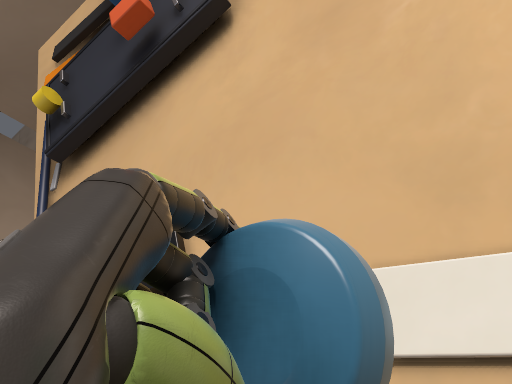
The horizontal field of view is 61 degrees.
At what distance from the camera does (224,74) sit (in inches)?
20.88

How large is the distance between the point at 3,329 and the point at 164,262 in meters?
0.092

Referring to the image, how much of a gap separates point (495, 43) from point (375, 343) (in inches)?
11.37

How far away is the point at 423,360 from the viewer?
0.275m

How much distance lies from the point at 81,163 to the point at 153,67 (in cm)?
18.1

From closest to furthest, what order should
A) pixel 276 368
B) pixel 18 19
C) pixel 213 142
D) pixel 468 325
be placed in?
pixel 276 368, pixel 468 325, pixel 213 142, pixel 18 19

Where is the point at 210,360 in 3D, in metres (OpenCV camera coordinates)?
(-0.011, 0.039, 0.102)

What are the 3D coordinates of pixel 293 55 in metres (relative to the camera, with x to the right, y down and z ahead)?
(0.040, -0.147, 0.472)

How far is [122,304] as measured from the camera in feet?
0.318

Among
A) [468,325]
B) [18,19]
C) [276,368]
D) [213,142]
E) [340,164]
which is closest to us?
[276,368]

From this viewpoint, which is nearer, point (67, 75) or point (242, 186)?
point (242, 186)

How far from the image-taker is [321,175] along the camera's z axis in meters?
0.382

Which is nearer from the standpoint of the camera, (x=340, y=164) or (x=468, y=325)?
(x=468, y=325)

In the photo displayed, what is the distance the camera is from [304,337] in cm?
15.7

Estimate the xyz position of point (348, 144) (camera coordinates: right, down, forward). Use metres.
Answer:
(0.080, -0.041, 0.379)

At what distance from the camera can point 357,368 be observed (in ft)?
0.486

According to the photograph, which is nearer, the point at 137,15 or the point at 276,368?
the point at 276,368

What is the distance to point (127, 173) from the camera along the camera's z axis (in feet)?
0.437

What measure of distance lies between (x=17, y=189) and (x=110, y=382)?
2.235 metres

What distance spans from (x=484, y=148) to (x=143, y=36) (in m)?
0.482

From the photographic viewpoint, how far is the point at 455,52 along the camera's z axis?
1.170 feet

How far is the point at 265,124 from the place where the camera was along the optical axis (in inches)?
17.74

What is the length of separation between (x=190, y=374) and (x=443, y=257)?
24.2cm
